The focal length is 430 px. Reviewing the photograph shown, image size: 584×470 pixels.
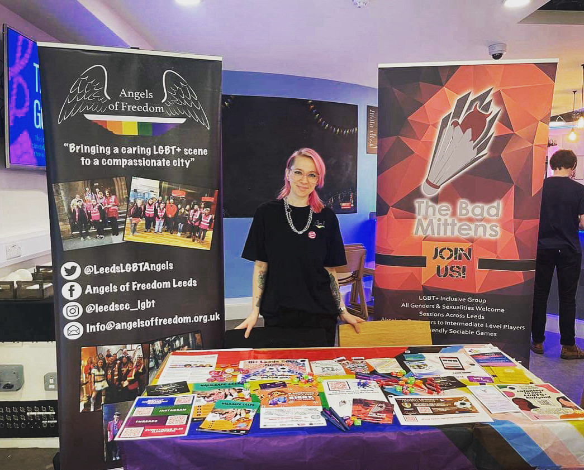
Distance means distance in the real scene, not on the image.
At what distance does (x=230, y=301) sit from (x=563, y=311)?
3.16m

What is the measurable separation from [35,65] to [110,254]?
1491 millimetres

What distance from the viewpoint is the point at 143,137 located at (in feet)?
6.57

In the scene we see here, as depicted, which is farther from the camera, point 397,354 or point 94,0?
point 94,0

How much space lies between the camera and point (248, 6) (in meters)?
2.94

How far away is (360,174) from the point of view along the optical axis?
17.4 ft

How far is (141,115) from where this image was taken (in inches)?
78.3

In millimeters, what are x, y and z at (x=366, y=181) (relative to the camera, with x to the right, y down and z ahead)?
(950, -684, 5410)

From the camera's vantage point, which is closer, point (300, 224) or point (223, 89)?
point (300, 224)

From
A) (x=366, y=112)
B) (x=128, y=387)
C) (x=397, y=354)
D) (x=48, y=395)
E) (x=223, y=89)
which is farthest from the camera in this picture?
(x=366, y=112)

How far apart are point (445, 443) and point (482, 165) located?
62.9 inches

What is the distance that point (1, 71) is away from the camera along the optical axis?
7.81ft

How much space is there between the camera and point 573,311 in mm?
3521

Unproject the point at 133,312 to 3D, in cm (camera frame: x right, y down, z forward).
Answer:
(-76, 38, 206)

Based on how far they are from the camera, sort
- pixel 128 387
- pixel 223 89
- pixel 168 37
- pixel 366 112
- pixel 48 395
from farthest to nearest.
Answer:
pixel 366 112
pixel 223 89
pixel 168 37
pixel 48 395
pixel 128 387

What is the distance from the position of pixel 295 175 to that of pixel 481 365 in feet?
3.87

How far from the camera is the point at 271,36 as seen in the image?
3521 mm

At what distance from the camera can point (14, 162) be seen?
2.47 meters

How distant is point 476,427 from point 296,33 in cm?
316

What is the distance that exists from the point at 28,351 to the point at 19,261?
1.86ft

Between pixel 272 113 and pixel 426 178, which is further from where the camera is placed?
pixel 272 113

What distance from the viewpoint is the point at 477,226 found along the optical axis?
235 cm

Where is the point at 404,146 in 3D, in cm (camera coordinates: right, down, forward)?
(64, -50, 241)
